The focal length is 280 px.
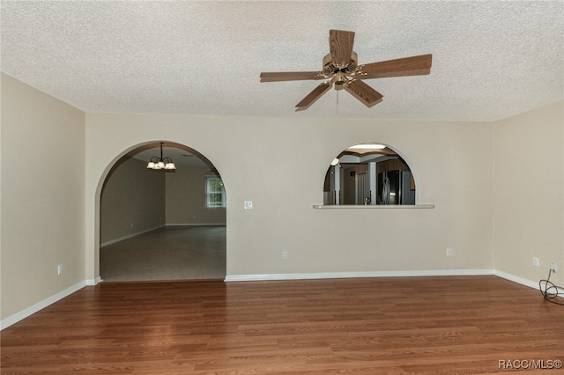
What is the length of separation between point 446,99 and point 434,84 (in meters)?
0.60

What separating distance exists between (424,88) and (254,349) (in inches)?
121

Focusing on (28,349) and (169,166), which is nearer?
(28,349)

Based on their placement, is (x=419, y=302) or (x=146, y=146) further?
(x=146, y=146)

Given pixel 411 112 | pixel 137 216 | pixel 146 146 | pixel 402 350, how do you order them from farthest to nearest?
pixel 137 216 → pixel 146 146 → pixel 411 112 → pixel 402 350

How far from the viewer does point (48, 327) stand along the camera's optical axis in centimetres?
268

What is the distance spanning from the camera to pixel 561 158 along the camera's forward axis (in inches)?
134

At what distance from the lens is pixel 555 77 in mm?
2715

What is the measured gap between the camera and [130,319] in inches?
113

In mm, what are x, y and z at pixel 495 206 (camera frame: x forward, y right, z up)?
(4391, 3353, -297)

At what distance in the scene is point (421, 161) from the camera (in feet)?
14.4

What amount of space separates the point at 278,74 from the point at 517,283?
448cm

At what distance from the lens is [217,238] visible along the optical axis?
26.6 ft

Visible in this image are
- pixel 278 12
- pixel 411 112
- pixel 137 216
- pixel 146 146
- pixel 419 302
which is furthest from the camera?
pixel 137 216

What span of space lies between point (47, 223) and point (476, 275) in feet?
19.3

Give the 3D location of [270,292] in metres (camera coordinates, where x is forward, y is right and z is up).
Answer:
(3.62, -0.15, -1.36)

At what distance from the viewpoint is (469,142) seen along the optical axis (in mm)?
4398

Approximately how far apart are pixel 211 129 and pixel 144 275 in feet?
8.38

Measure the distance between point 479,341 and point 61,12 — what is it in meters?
3.97

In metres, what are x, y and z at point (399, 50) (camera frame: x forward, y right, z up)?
(2.19, 0.92, 1.07)

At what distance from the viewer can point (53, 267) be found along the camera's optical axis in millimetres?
3320

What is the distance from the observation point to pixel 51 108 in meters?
3.27

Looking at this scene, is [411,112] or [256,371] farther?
[411,112]
